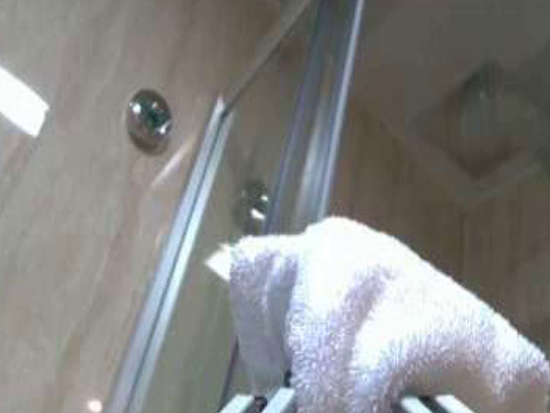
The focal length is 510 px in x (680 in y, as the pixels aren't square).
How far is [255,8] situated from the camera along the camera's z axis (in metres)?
1.35

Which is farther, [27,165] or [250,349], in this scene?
[27,165]

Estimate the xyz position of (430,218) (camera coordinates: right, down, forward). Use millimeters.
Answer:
(437, 23, 1393)

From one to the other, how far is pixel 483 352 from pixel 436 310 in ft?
0.07

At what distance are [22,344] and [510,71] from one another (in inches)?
44.70

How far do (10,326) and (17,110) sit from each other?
29.4 cm

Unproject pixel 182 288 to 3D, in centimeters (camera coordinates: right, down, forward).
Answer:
(-16.8, 11.2, 93.7)

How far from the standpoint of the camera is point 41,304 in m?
0.86

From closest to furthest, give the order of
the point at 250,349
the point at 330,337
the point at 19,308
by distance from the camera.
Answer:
the point at 330,337 < the point at 250,349 < the point at 19,308

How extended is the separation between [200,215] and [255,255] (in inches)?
31.43

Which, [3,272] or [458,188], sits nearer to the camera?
[3,272]

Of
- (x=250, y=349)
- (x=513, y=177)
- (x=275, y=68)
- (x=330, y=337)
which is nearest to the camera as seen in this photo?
(x=330, y=337)

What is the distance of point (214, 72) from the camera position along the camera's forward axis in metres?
1.21

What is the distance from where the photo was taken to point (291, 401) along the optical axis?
174mm

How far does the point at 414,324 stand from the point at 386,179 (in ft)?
3.85

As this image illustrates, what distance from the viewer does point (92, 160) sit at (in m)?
0.98

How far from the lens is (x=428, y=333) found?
18.5 cm

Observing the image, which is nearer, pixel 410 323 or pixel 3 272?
pixel 410 323

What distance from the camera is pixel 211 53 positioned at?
122.2cm

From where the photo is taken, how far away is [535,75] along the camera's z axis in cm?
120.2

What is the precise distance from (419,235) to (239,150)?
1.902 feet

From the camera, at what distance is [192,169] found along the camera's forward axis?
1076 mm

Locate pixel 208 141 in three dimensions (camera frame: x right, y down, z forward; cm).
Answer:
(-14.0, -10.5, 110.4)
